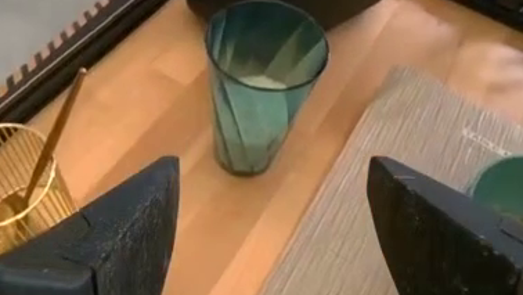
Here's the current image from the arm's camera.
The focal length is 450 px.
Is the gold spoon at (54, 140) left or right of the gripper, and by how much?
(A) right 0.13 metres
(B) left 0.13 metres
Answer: B
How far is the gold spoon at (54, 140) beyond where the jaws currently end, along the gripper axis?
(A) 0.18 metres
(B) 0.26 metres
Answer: A
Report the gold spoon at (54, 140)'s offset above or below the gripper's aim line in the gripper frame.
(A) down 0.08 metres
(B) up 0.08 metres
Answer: A
